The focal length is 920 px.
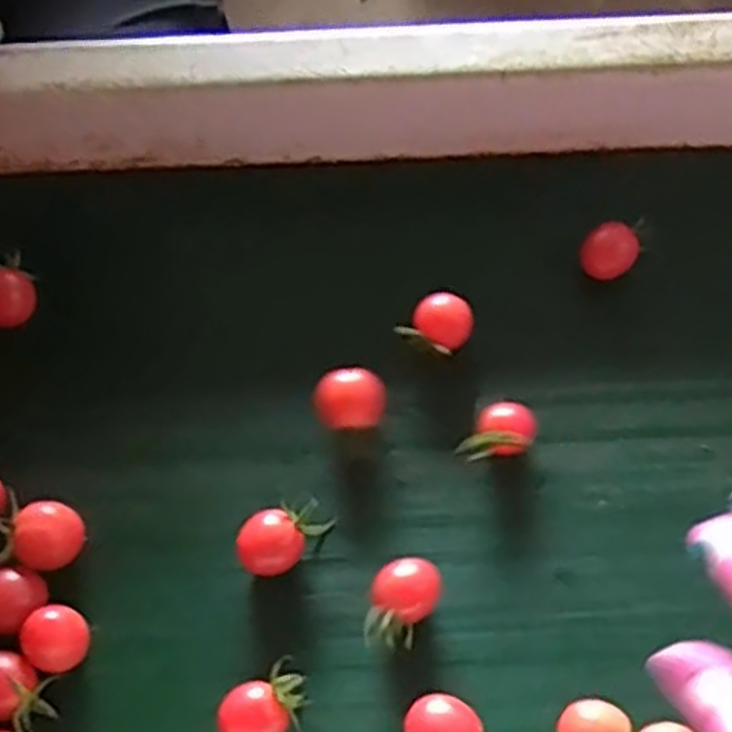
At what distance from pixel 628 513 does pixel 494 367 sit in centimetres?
8.4

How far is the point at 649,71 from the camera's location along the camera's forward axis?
1.358 feet

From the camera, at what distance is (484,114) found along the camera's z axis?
43.4 cm

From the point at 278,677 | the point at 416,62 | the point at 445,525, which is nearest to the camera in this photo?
the point at 278,677

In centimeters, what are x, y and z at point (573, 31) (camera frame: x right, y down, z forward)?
(9.3, -14.8, 42.0)

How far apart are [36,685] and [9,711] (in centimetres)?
1.3

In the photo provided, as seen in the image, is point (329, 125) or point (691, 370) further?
point (329, 125)

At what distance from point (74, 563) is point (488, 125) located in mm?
267

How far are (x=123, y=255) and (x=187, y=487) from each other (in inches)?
4.72

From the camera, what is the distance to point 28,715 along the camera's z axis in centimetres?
34.7

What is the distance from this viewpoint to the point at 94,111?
0.432m

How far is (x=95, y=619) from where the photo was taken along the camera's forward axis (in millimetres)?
368

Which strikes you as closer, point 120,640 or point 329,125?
point 120,640

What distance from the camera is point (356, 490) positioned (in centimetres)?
38.8

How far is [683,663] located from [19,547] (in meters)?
0.252

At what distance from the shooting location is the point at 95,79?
42.3 centimetres

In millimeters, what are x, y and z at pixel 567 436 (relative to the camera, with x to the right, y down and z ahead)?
(85, 30, 386)

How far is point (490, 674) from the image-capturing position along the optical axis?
0.350 metres

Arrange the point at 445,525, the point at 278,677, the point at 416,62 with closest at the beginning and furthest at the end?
the point at 278,677, the point at 445,525, the point at 416,62

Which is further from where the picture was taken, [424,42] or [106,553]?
[424,42]

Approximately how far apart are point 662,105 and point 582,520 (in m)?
0.197

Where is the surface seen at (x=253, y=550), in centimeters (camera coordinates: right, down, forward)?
(-4.4, 7.3, 36.4)

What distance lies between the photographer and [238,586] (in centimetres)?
37.1
